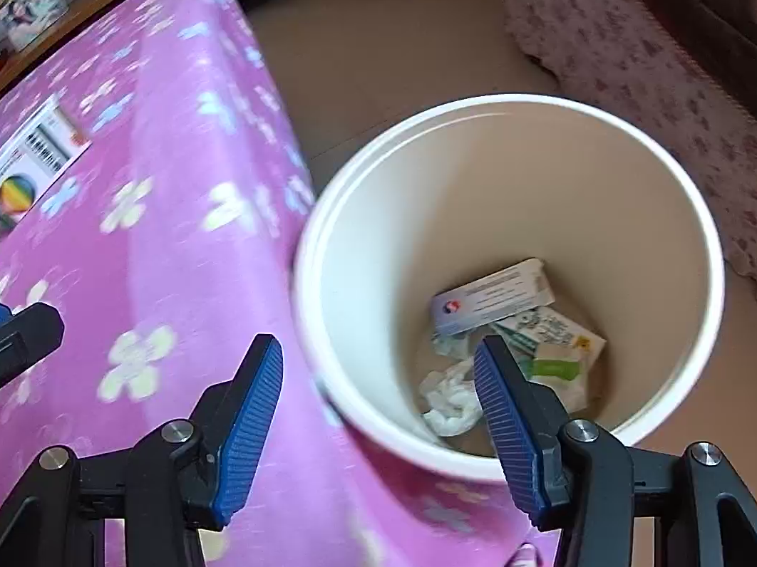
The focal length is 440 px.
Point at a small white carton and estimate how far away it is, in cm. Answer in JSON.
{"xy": [492, 299], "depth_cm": 44.0}
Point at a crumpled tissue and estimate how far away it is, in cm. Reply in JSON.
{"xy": [450, 395], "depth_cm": 41.4}
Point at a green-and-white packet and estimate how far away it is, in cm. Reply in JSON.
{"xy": [559, 341], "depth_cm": 40.5}
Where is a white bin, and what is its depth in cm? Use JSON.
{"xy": [716, 270], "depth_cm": 19.4}
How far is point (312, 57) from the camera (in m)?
1.140
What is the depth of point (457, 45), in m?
0.990
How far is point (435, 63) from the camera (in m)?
0.970
